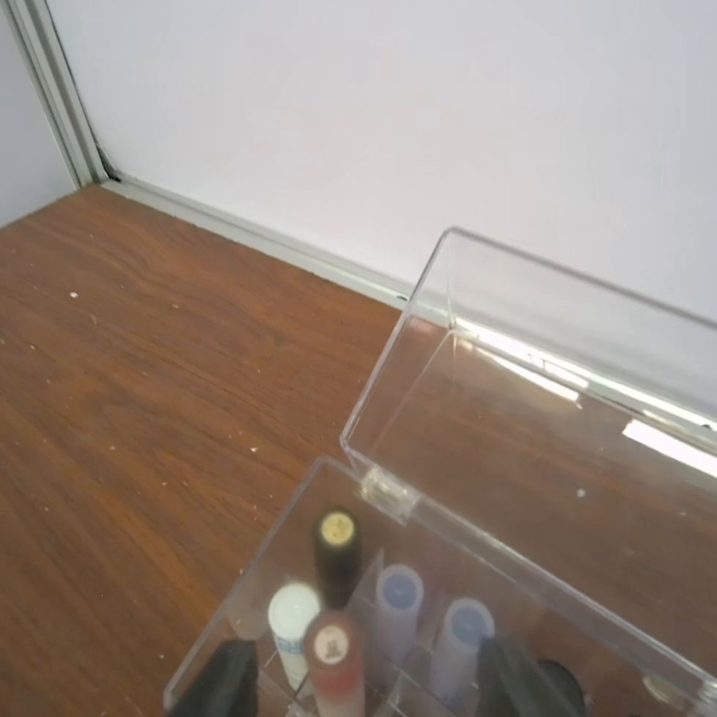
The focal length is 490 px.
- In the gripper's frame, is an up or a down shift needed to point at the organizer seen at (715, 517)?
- Move the gripper down.
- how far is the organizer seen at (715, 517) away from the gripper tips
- About 30.0 cm straight-line.
